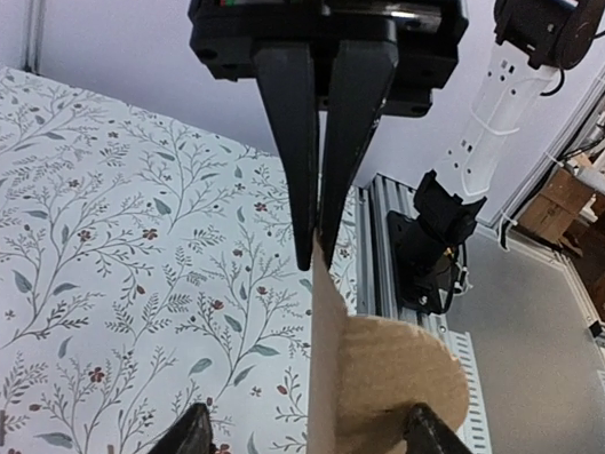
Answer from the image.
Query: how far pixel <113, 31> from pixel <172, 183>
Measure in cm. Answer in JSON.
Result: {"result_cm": 34.7}
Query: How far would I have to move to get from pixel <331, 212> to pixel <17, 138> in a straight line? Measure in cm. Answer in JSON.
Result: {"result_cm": 52.8}
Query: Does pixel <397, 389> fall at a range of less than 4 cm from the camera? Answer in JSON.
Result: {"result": false}
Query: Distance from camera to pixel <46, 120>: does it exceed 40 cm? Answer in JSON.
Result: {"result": true}
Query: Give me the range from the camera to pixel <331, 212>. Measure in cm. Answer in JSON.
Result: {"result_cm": 12.7}
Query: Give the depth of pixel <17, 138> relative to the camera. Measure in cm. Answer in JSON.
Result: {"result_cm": 43.8}
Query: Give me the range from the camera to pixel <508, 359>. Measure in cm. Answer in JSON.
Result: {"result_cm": 48.0}
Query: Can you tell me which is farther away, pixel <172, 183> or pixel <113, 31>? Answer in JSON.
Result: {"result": "pixel <113, 31>"}
